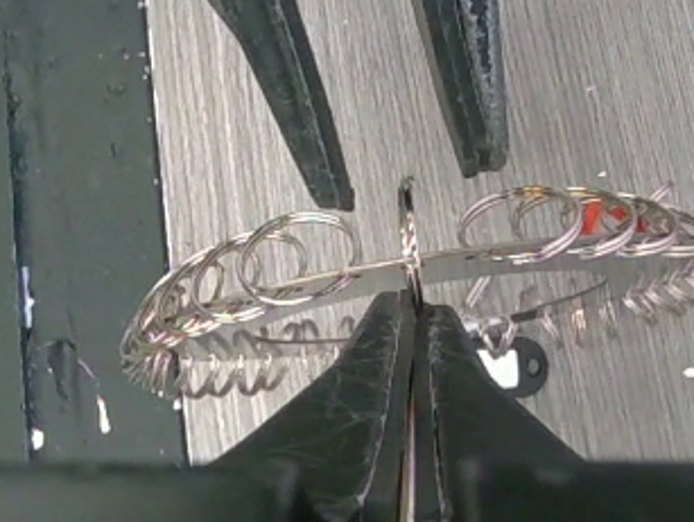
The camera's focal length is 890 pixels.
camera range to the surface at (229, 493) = 3.5 cm
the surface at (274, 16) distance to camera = 11.7 cm
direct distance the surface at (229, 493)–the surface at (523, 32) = 33.1 cm
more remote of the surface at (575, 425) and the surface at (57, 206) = the surface at (57, 206)
